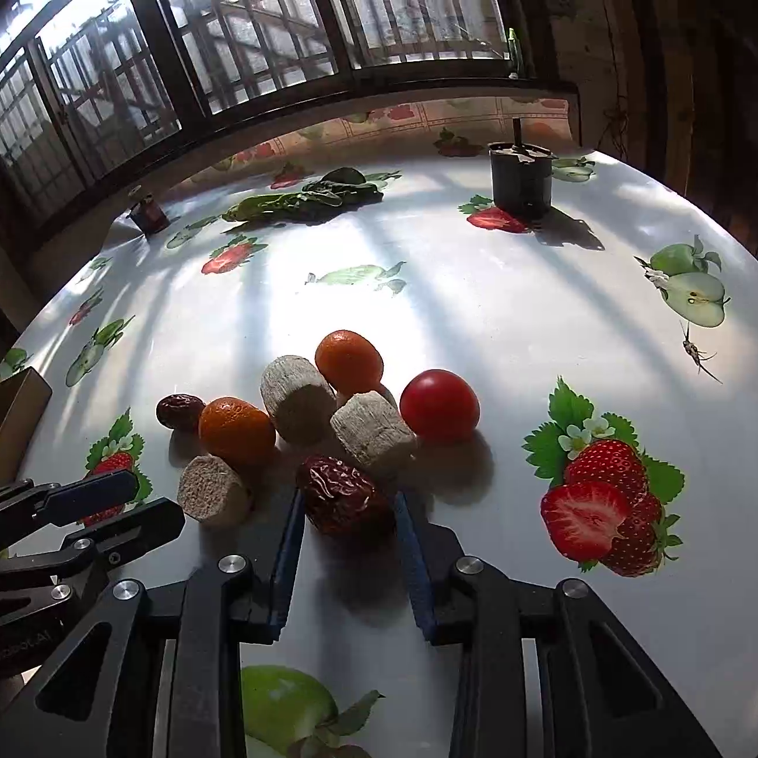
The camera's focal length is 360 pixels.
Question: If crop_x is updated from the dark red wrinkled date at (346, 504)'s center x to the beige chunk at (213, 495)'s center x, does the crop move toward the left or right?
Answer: left

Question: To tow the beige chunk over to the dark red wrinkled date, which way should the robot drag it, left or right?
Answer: right

